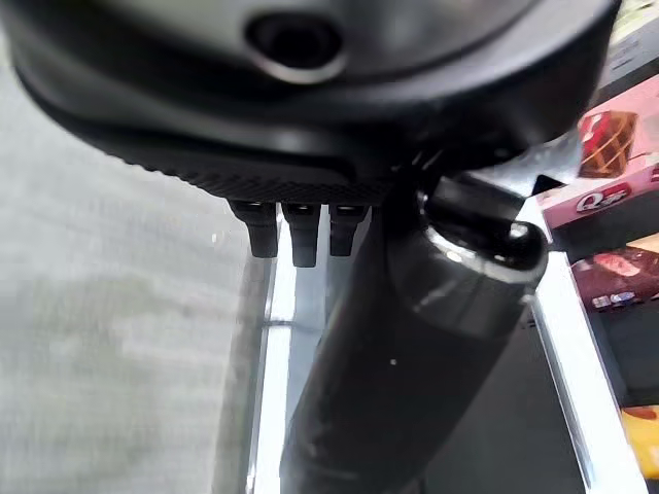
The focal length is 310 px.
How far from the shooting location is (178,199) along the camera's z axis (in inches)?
23.79

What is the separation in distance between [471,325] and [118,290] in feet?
1.871

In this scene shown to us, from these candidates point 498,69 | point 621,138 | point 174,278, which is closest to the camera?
point 498,69

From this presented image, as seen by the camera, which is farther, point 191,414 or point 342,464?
point 191,414

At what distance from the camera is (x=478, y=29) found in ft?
0.138

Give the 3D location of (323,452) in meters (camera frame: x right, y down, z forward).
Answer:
(-0.006, 0.052, 0.083)

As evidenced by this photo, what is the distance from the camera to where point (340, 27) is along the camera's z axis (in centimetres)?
4.2

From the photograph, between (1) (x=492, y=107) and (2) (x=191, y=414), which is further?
(2) (x=191, y=414)

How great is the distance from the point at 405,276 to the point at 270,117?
3.8 centimetres

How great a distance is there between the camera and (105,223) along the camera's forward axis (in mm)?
502

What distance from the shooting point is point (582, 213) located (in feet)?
1.204

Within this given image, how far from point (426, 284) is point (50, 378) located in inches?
21.47

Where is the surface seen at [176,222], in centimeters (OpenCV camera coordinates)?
(-31.7, -6.6, 58.6)

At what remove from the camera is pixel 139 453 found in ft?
1.436

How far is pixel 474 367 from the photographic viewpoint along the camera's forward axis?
0.211ft

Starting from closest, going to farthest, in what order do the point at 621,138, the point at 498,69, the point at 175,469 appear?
the point at 498,69
the point at 621,138
the point at 175,469

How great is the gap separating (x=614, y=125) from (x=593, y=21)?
1.344ft

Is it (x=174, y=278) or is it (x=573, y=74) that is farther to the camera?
(x=174, y=278)

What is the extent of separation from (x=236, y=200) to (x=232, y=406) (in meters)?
0.558

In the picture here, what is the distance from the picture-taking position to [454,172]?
0.205 feet

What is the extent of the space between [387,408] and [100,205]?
60.7 cm

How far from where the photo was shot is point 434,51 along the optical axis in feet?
0.145

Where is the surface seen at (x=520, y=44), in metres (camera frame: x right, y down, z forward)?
(0.024, -0.029, 0.042)
